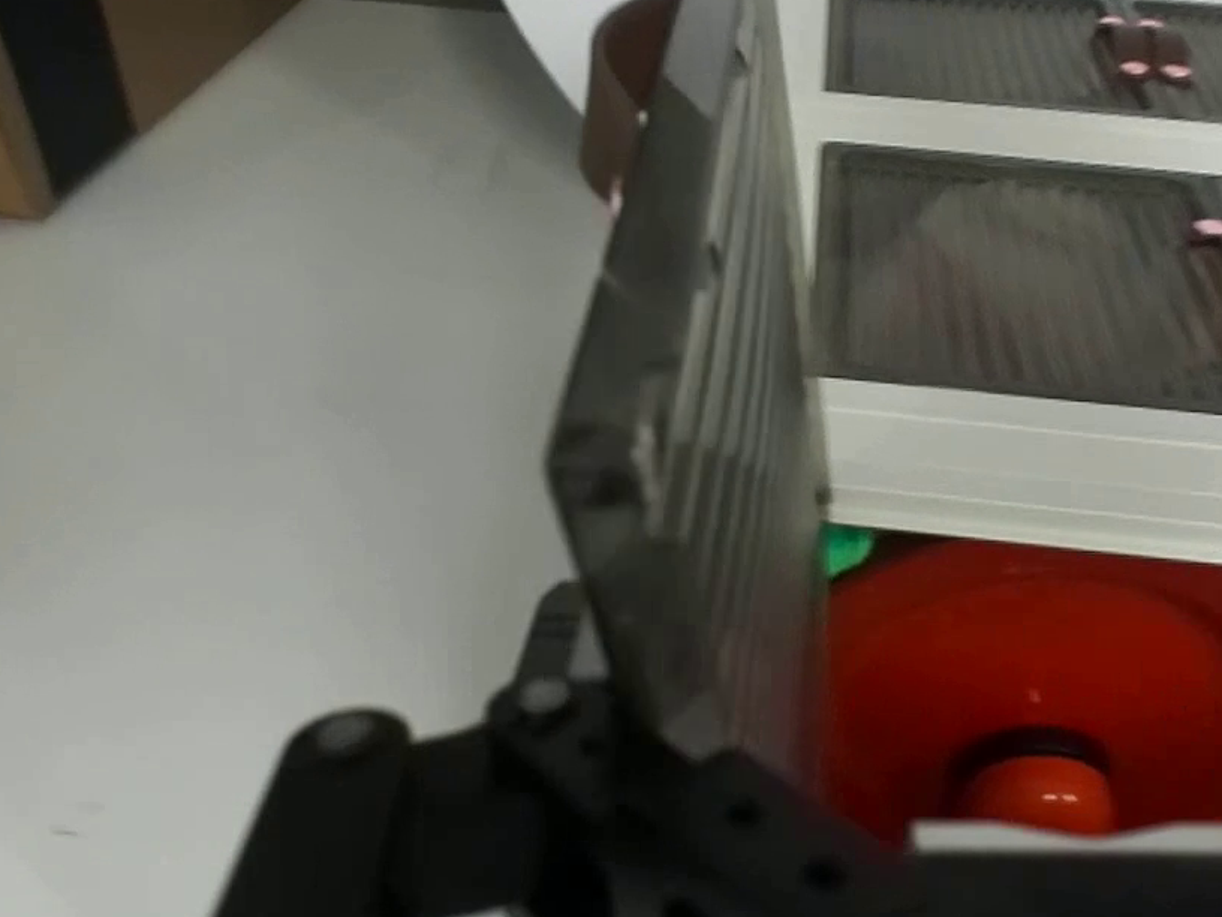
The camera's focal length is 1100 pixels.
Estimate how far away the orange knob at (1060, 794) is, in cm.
44.0
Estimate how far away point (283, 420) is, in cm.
82.8
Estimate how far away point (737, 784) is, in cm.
9.5
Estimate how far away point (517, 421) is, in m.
0.847
